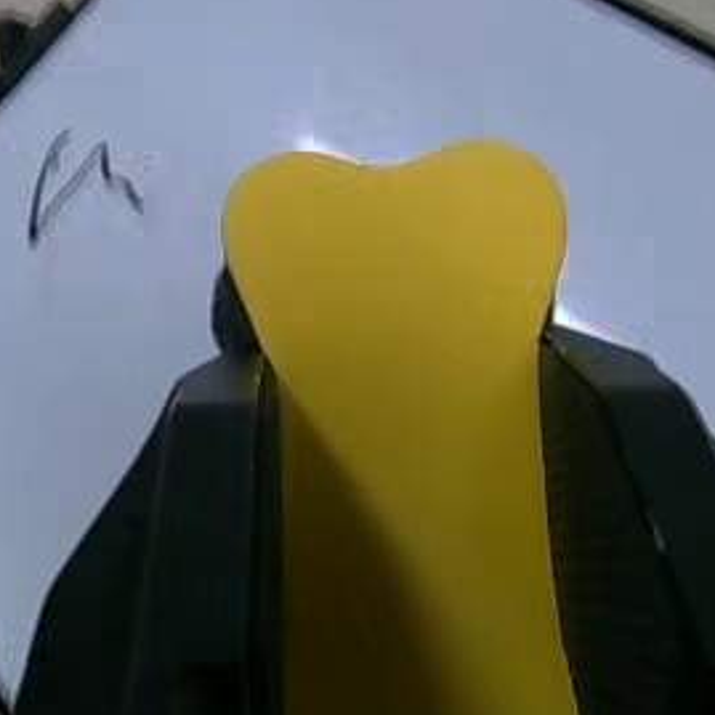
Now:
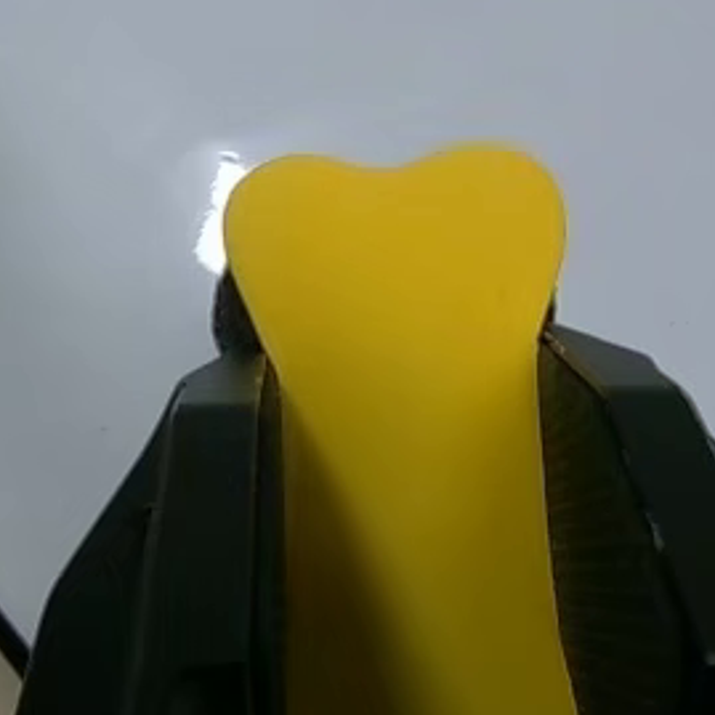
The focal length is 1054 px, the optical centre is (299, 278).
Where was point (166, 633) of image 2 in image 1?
on the gripper
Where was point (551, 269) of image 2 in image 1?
moved
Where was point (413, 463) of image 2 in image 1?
moved
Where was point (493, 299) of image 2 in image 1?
moved
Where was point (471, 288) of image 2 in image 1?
moved
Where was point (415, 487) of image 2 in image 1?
moved
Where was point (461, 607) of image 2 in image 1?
moved
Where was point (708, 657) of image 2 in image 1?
on the gripper
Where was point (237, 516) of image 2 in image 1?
on the gripper
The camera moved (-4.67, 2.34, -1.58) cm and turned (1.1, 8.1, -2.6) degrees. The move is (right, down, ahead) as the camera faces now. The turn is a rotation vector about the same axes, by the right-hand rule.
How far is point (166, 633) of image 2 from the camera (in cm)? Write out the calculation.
In image 1: it moves with the camera, so can't triangulate
Depth ≈ 6.2 cm
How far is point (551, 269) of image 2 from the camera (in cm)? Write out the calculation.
In image 1: it moved, so can't triangulate
Depth ≈ 10.0 cm
